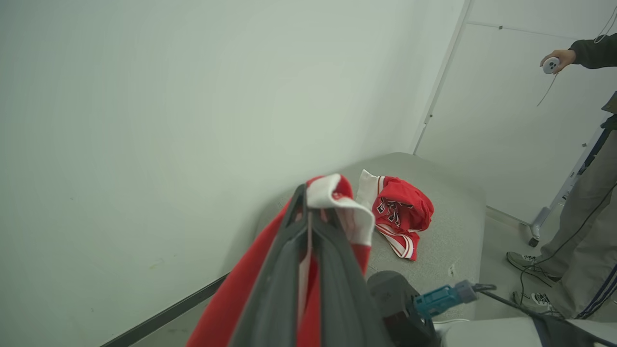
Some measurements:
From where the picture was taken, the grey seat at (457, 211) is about 80.0 cm away.
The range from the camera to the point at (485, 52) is 139.8 cm.
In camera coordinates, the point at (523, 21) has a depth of 125.9 cm.
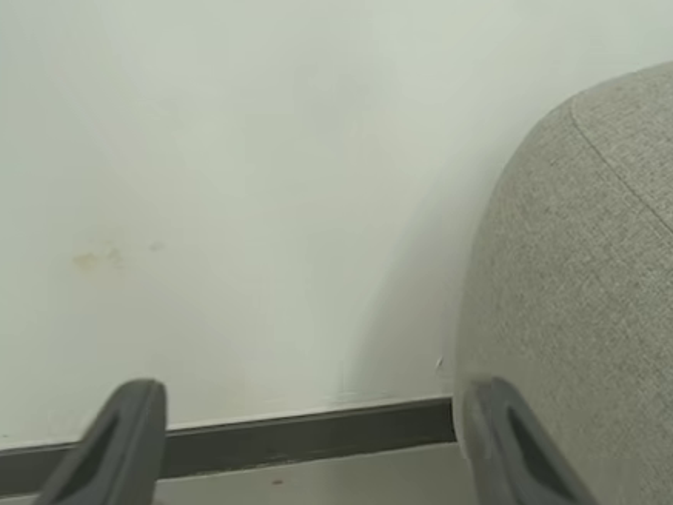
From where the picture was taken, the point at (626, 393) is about 26.9 cm away.
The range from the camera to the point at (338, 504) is 59.6 cm.
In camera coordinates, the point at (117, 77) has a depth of 46.6 cm.
